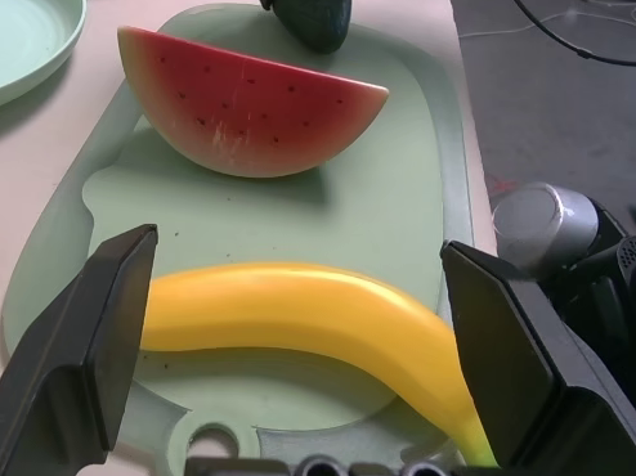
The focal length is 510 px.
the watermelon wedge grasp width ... 6.1 centimetres
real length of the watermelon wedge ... 10.9 centimetres
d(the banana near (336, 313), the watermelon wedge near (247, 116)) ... 10.7 centimetres
